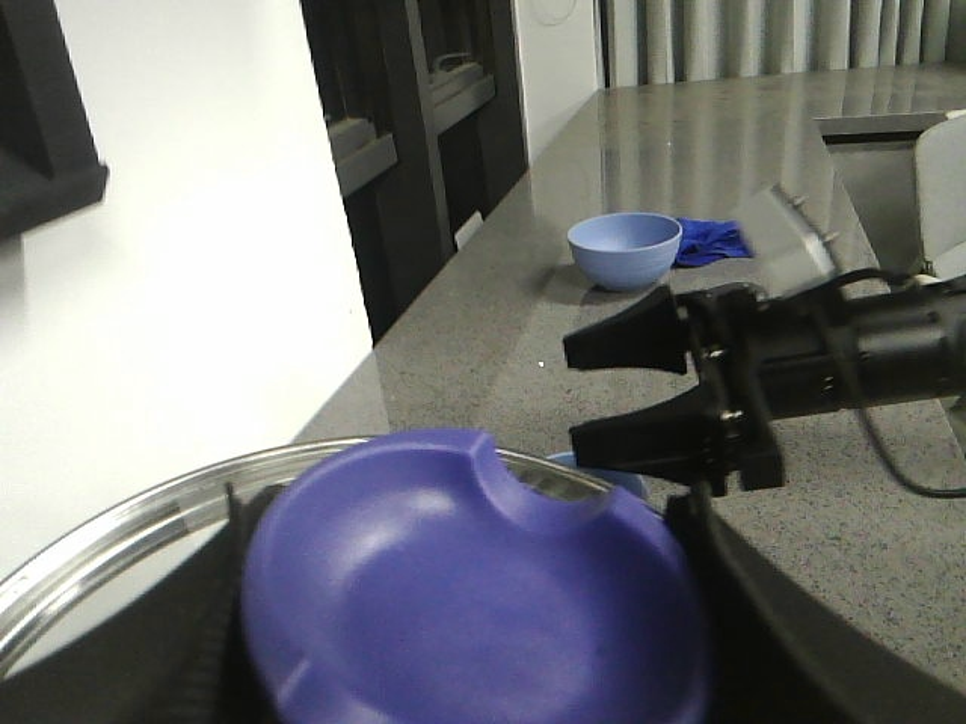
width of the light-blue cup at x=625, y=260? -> 12.8 centimetres
